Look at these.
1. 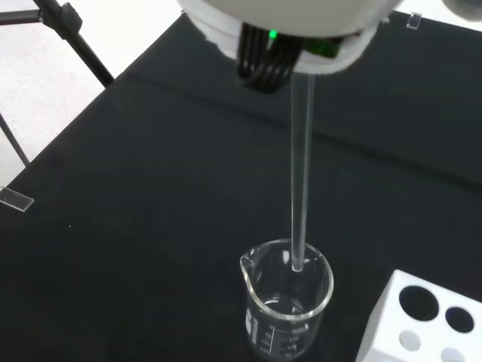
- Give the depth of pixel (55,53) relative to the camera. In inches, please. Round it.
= 75
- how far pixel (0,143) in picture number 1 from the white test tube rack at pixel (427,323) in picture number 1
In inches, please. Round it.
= 62
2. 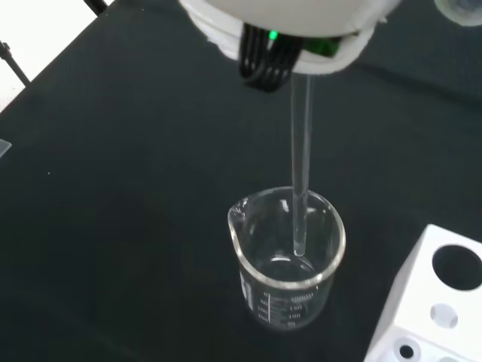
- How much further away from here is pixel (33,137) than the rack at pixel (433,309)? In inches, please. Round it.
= 8
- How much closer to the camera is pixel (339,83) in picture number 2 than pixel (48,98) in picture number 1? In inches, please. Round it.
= 49
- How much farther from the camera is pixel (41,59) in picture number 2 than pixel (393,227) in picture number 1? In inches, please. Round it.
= 43
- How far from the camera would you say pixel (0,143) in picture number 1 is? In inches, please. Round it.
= 63
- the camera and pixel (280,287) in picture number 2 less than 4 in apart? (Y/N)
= N
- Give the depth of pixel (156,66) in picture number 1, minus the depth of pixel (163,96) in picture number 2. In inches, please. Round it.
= 8
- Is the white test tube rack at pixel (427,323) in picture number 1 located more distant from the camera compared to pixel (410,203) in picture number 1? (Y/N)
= N
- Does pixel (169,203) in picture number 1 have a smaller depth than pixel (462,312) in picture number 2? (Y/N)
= N
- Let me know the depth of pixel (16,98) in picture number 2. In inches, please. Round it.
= 20
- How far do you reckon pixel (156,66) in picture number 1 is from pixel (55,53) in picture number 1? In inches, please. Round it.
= 55
